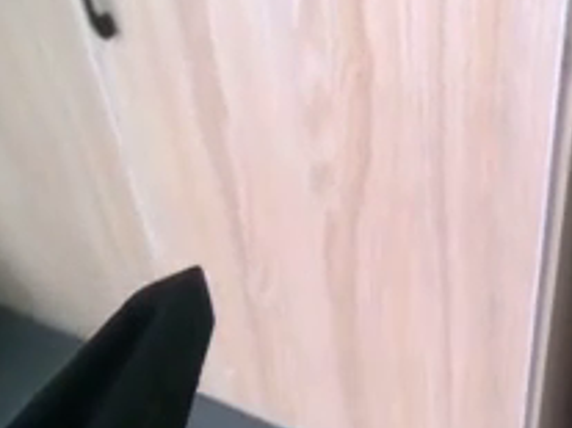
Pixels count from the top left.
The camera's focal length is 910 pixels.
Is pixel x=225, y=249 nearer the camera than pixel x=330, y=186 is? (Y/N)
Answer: N
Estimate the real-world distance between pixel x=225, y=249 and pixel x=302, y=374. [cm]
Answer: 16.8 centimetres
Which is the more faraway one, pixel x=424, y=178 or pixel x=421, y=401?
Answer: pixel x=421, y=401
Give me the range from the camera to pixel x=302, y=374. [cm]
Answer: 97.9 centimetres
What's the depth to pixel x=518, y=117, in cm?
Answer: 62.8 centimetres
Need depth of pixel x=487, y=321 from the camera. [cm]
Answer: 77.2 centimetres
